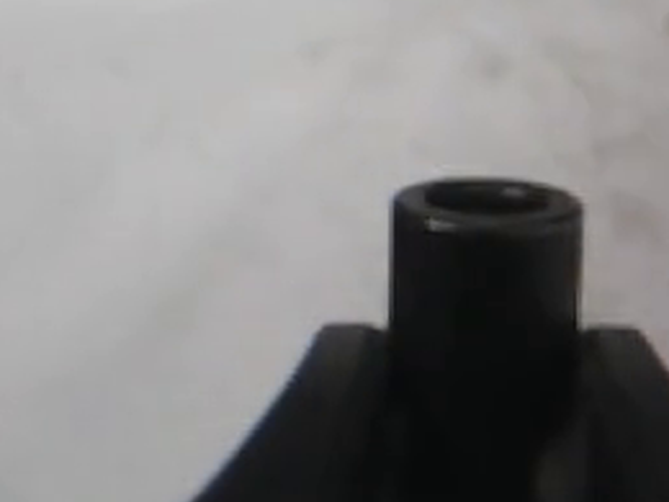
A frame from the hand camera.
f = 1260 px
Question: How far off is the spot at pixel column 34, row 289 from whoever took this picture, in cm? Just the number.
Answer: 47.9

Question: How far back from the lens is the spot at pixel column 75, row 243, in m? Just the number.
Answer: 0.477

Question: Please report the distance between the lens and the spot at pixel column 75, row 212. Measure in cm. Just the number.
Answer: 48.3

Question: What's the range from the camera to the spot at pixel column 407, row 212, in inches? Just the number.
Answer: 4.5

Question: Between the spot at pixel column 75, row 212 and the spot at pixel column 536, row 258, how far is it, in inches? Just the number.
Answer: 15.4

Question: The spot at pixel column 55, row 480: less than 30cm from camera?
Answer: No.

